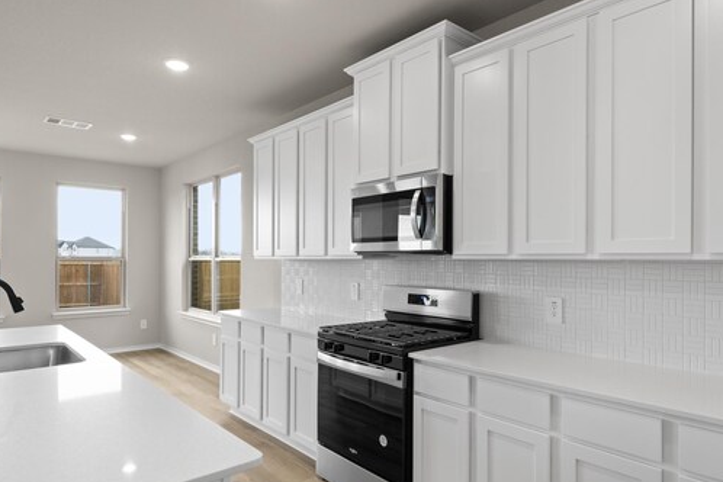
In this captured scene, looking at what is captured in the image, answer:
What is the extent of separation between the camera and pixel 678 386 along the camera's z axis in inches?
70.8

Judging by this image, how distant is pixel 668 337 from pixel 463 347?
0.91 metres

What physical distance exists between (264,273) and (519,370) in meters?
3.31

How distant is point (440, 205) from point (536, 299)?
0.70m

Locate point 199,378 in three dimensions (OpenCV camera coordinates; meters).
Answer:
(-1.82, 1.54, 5.47)

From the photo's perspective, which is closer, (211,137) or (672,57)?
(672,57)

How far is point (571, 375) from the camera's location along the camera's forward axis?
1.97 meters

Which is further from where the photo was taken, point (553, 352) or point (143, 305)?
point (143, 305)

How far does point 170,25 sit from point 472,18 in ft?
5.70

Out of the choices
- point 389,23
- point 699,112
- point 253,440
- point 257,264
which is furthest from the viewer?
point 257,264

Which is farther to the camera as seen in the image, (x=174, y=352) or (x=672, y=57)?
(x=174, y=352)

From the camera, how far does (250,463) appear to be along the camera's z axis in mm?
1096

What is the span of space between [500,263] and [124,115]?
3.77 meters

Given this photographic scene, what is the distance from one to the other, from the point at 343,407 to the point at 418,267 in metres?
1.00

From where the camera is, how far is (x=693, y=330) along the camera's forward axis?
2.02m

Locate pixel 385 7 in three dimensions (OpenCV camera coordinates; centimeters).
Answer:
(13, -126, 269)

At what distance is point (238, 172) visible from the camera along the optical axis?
220 inches

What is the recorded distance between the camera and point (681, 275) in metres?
2.06

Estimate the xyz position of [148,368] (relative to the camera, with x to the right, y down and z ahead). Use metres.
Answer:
(-2.58, 1.54, 5.91)

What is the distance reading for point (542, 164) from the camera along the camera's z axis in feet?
7.35

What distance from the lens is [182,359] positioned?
21.0 feet

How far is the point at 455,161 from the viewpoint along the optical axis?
102 inches

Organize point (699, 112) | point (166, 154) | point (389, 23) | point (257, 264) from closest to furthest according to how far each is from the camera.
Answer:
point (699, 112) < point (389, 23) < point (257, 264) < point (166, 154)
